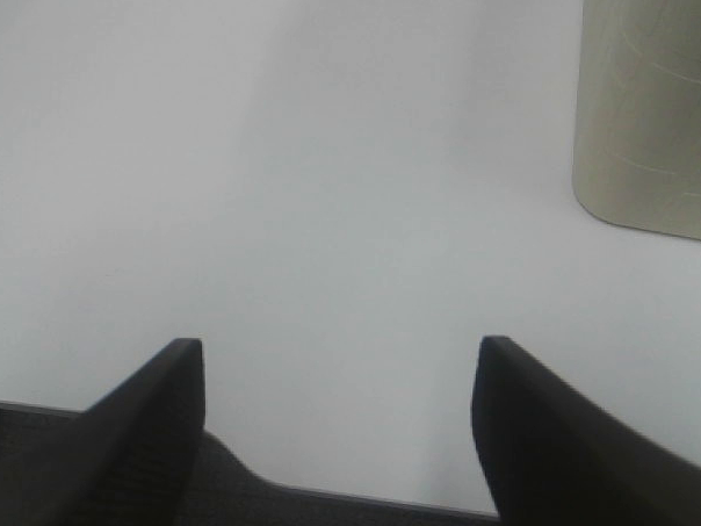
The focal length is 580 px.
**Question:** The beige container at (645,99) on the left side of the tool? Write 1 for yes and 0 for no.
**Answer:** 0

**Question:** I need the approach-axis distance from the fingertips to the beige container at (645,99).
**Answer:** 0.185 m

